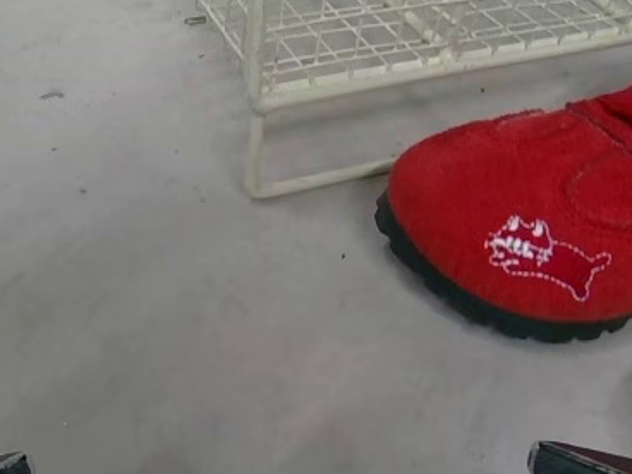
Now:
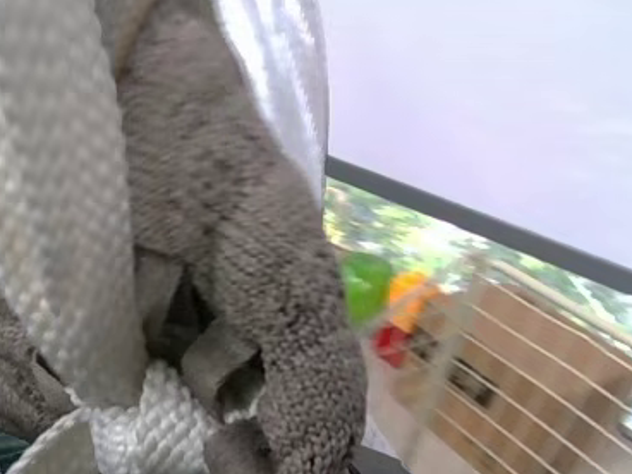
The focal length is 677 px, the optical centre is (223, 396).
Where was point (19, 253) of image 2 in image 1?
moved
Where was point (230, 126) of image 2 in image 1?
out of view
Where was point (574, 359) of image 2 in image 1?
out of view
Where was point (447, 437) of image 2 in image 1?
out of view
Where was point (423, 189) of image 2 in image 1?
out of view
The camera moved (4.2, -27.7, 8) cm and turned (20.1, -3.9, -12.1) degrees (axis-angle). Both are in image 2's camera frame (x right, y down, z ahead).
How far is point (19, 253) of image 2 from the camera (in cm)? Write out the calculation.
In image 1: it moved, so can't triangulate
Depth ~ 6.3 cm
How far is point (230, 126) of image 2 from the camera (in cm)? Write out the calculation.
In image 1: out of view, so can't triangulate
Depth ~ 6.9 cm
